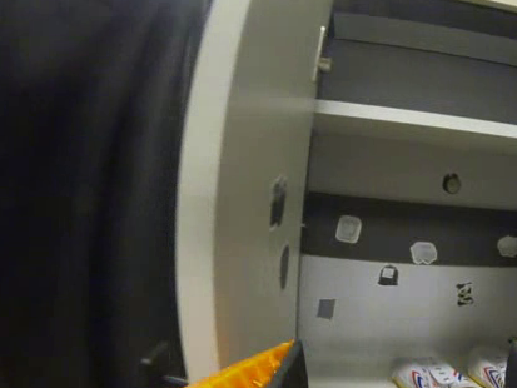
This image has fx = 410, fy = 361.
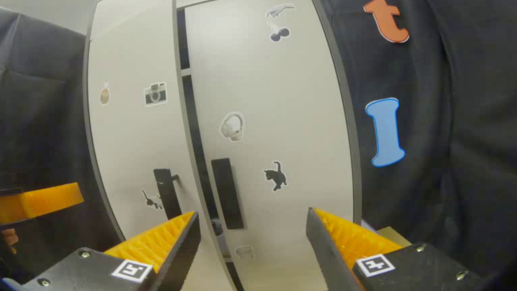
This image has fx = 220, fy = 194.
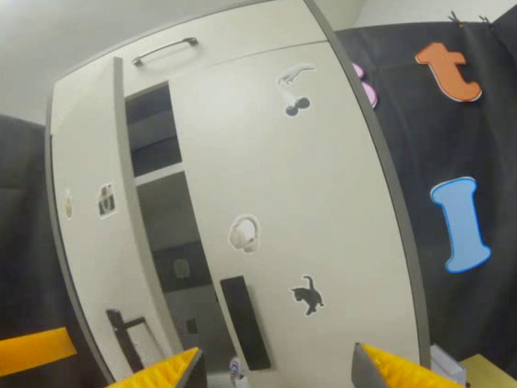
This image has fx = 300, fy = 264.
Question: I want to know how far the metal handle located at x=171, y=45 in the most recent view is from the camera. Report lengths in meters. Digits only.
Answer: 0.427

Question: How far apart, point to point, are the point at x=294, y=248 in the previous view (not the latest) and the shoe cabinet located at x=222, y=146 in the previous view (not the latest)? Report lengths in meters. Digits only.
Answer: 0.279

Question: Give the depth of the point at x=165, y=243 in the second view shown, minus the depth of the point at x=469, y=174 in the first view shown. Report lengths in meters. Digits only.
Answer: -0.500

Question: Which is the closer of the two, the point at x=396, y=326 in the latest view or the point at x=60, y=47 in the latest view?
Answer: point at x=396, y=326 in the latest view

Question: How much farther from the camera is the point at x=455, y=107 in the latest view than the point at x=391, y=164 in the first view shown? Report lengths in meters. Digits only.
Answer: 0.096

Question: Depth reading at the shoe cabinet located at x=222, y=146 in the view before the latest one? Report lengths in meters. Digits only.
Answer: 0.371

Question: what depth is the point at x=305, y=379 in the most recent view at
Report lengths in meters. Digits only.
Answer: 0.333

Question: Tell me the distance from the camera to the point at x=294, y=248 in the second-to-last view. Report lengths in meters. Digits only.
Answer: 0.396

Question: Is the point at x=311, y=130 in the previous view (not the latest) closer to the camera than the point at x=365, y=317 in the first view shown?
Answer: Yep.

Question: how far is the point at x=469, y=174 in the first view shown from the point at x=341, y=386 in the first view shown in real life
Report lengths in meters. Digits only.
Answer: 0.450

